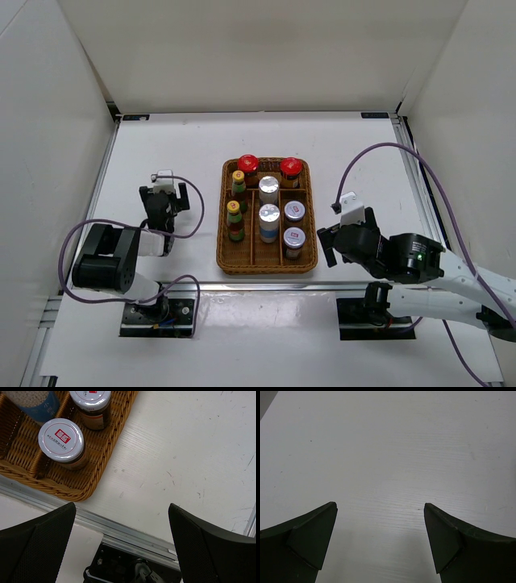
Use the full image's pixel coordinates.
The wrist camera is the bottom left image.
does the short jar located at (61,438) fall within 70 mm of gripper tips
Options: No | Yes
No
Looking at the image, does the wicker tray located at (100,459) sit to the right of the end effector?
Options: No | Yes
No
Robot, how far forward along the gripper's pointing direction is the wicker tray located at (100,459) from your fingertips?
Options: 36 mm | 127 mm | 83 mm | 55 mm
127 mm
